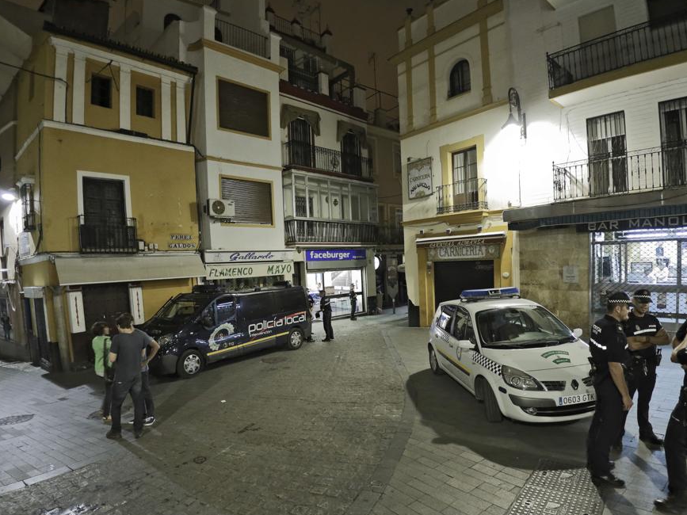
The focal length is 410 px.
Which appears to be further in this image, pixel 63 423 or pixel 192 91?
pixel 192 91

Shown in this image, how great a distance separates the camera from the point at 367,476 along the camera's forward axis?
4721 mm

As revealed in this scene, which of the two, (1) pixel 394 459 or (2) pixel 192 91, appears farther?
(2) pixel 192 91

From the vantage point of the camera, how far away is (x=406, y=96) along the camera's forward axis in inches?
655

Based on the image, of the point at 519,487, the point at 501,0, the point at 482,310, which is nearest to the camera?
the point at 519,487

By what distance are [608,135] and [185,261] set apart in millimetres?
13611

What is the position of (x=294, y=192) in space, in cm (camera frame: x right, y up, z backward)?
(-207, 283, -1823)

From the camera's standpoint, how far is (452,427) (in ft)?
19.4

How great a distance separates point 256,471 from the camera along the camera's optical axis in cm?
506

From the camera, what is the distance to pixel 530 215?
39.8 feet

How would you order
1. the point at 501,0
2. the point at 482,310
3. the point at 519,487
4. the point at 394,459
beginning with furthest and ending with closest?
the point at 501,0
the point at 482,310
the point at 394,459
the point at 519,487

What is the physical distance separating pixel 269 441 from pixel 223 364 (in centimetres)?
590

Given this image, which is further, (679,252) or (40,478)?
(679,252)

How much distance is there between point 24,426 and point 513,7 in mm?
16667

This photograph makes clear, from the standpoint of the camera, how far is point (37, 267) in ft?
41.2

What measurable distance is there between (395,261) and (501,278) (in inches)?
362

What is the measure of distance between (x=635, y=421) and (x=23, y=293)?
53.7ft

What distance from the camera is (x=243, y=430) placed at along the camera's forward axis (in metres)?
6.49

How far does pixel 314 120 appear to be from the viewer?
63.4ft

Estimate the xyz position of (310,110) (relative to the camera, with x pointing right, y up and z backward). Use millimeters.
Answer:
(-1467, 6837, -19304)

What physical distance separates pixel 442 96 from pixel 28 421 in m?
15.1

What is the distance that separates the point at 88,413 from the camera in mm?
8023

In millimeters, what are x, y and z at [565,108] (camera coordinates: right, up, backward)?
(6749, 4498, -11981)
